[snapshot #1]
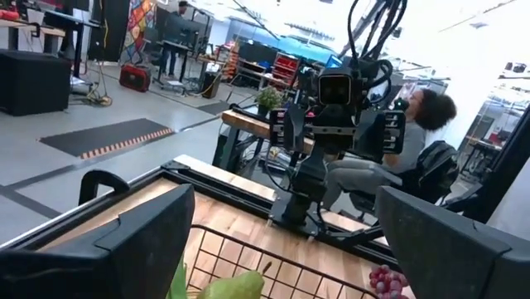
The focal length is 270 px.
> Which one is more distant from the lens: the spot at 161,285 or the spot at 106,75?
The spot at 106,75
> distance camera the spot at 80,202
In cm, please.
57 cm
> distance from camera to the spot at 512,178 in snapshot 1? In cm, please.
52 cm
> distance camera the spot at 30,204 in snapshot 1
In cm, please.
159 cm
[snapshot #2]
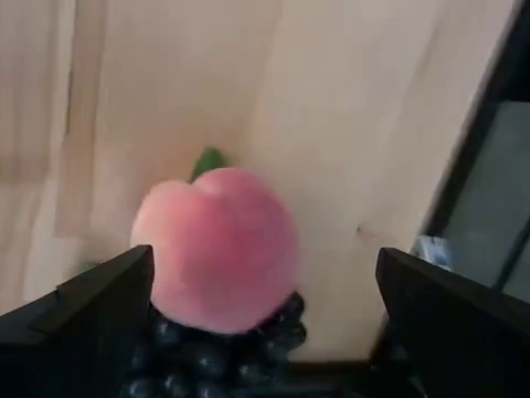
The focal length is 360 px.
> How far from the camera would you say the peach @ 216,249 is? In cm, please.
16 cm
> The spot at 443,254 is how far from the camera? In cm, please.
32 cm
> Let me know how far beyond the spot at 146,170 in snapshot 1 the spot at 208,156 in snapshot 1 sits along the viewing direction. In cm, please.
66 cm
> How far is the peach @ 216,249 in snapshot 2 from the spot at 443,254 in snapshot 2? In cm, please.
23 cm
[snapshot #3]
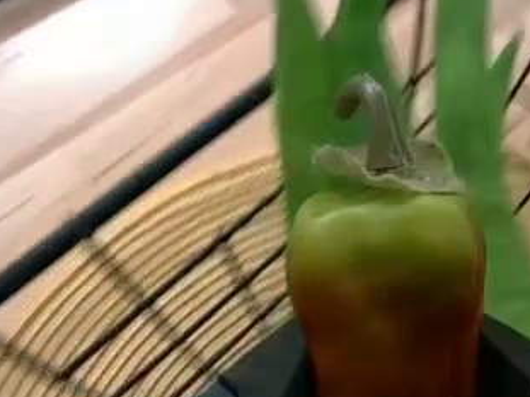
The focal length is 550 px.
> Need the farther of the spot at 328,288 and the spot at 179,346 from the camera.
The spot at 179,346
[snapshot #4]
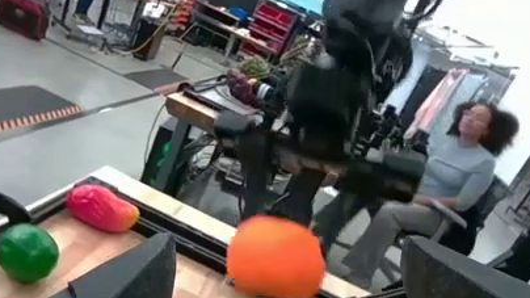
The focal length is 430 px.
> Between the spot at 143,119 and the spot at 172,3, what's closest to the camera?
The spot at 143,119
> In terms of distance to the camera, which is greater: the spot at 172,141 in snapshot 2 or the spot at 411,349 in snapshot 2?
The spot at 172,141 in snapshot 2
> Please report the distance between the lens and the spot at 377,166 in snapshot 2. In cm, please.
25 cm
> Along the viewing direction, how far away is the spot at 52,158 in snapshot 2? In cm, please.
18 cm
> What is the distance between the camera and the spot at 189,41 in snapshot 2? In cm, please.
18 cm
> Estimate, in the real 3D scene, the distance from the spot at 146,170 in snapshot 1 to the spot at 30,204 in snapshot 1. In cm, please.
89 cm
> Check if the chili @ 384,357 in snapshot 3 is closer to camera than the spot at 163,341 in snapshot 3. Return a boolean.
True
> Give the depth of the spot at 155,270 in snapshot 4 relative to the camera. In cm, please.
9 cm
